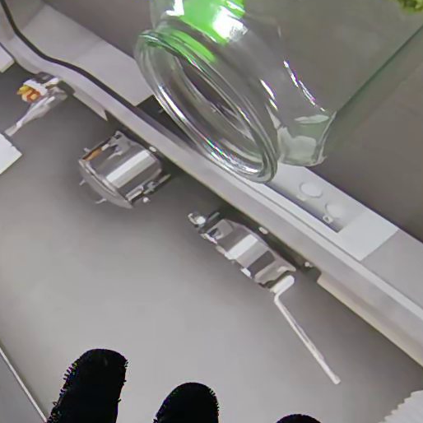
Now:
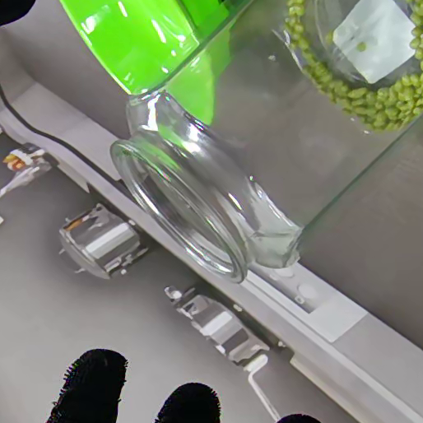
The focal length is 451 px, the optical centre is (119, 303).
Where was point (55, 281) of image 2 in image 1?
[77, 214]
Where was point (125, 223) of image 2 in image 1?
[146, 150]
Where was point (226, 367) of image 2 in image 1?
[252, 289]
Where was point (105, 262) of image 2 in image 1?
[127, 191]
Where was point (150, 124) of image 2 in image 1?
[175, 8]
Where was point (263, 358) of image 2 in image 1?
[290, 279]
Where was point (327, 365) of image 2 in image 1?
[354, 283]
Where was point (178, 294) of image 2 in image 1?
[201, 219]
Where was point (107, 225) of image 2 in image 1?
[127, 152]
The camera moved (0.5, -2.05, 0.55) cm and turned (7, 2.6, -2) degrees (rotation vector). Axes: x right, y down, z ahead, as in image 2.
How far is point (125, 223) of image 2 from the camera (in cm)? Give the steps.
Match in image 1: (146, 150)
Lens distortion: small
Corrected for the turn = (146, 150) rotated by (-7, -2.6, 2) degrees = (129, 210)
Parallax in y = 210 − 223 = -13 px
Pixels from centre = 210 − 303 = -93 px
Depth = (focal length × move down − pixels from centre × move ahead) / parallax = (451 × (-2.05) − (-93) × 0.55) / (-13) = (-924.55 − (-51.15)) / (-13) = -873.4 / (-13) = 67.2 cm
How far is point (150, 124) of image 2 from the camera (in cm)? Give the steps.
Match in image 1: (175, 8)
Lens distortion: small
Corrected for the turn = (175, 8) rotated by (-7, -2.6, 2) degrees = (160, 84)
Parallax in y = 84 − 124 = -40 px
Pixels from centre = 84 − 303 = -219 px
Depth = (focal length × move down − pixels from centre × move ahead) / parallax = (451 × (-2.05) − (-219) × 0.55) / (-40) = (-924.55 − (-120.45)) / (-40) = -804.1 / (-40) = 20.1 cm
